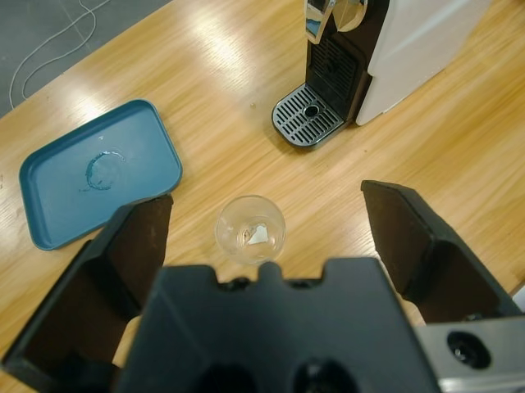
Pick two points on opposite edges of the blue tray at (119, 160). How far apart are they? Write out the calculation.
True size ≈ 23.9 cm
Edges: (25, 209), (167, 136)
Size in the image = √((167 - 25)² + (209 - 136)²) = 160 px
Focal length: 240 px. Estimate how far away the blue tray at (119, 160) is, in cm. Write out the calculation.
Depth = focal length · true size / size in the image = 240 · 23.9 / 160 = 35.9 cm
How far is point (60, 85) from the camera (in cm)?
41.9
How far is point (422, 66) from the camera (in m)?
0.294
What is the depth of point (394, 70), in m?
0.257
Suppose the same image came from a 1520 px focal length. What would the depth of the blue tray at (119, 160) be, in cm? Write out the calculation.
Depth = focal length · true size / size in the image = 1520 · 23.9 / 160 = 227.1 cm
